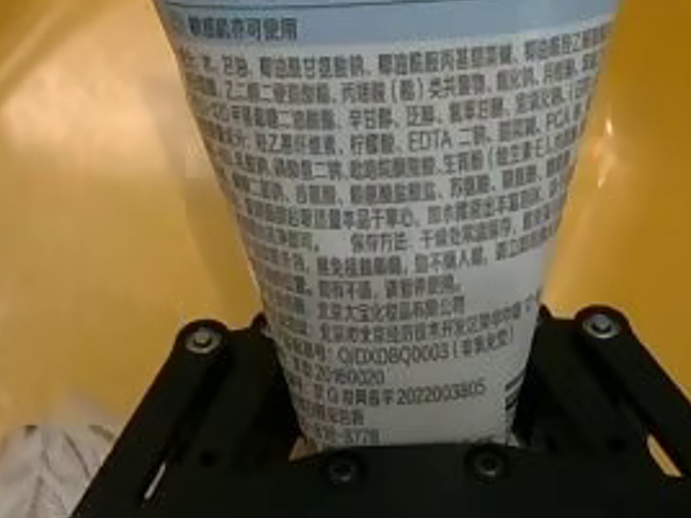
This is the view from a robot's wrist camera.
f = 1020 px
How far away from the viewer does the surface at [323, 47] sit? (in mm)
approx. 90 millimeters
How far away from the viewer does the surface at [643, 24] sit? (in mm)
approx. 269 millimeters
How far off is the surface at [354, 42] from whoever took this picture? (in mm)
approx. 89 millimeters
